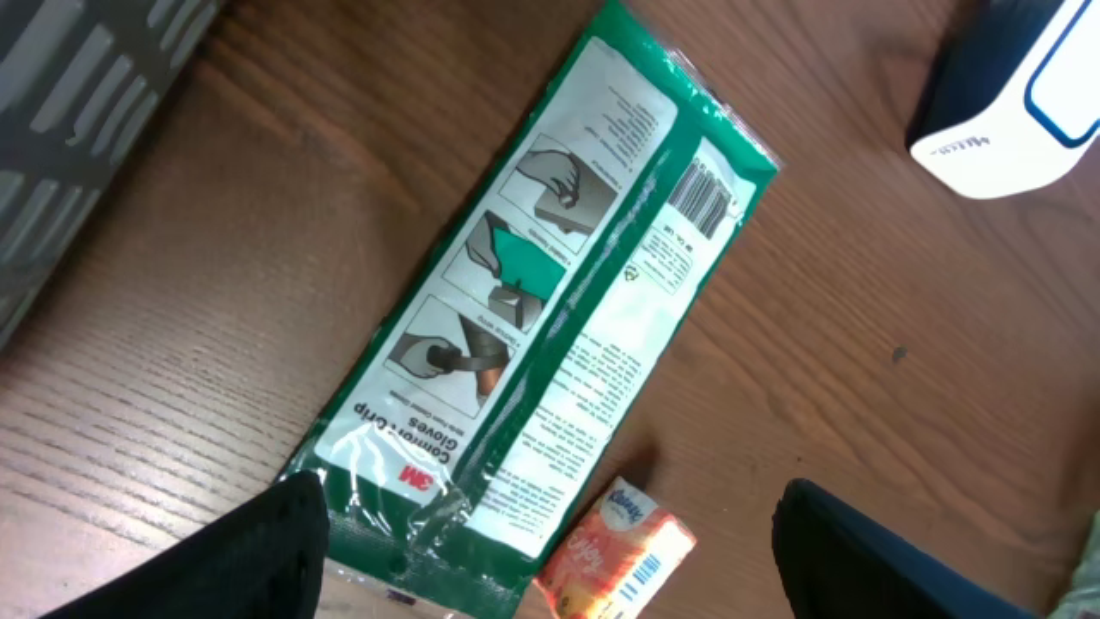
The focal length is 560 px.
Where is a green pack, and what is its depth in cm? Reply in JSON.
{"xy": [464, 429], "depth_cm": 26.7}
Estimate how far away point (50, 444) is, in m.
0.217
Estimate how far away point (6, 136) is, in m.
0.108
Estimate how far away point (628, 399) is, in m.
0.304
